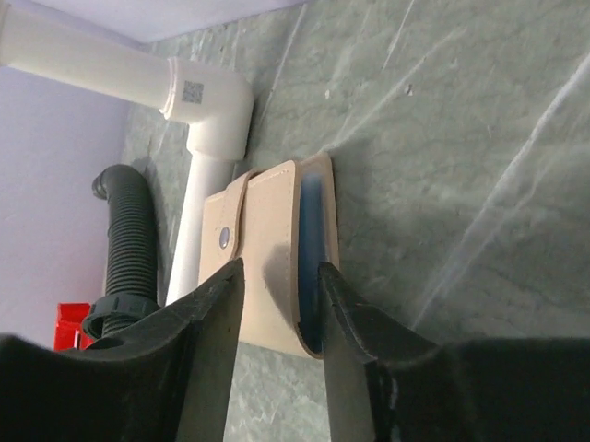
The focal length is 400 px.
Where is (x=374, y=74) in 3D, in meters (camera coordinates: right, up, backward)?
(0.029, 0.054, -0.145)

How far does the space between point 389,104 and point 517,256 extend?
68 mm

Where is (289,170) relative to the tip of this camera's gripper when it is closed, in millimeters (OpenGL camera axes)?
(4, 37, 1)

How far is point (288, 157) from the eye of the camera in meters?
0.195

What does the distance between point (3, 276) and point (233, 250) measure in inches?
31.18

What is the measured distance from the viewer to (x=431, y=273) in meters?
0.116

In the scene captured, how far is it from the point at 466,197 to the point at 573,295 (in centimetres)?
3.5

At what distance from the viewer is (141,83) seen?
0.654 ft

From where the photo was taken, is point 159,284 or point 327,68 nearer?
point 327,68

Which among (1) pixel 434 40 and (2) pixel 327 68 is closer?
(1) pixel 434 40

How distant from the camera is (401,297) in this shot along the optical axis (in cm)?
12.5

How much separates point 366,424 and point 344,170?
0.109m

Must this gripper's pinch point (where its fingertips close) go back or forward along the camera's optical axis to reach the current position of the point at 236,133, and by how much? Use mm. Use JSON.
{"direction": "forward", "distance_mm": 75}

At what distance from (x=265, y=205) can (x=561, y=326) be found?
0.345 feet

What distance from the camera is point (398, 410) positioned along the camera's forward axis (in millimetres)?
50

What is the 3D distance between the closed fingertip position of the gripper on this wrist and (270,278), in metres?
0.005

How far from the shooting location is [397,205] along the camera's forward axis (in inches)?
5.10

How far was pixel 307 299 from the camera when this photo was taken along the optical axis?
0.462 ft

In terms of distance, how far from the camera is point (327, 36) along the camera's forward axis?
0.573ft

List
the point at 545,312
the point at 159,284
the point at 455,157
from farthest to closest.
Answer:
1. the point at 159,284
2. the point at 455,157
3. the point at 545,312

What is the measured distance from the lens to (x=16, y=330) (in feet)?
2.621

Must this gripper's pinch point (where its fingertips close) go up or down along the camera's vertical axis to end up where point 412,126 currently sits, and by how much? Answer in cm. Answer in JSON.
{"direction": "up", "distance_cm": 4.8}

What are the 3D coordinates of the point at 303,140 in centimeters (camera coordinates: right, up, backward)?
(0.4, 3.7, -18.4)

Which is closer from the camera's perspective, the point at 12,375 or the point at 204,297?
the point at 12,375

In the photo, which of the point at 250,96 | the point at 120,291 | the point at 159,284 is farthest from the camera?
the point at 159,284

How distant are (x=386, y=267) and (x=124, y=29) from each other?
614mm

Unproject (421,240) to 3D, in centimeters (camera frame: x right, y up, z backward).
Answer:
(3.8, -0.6, -12.0)
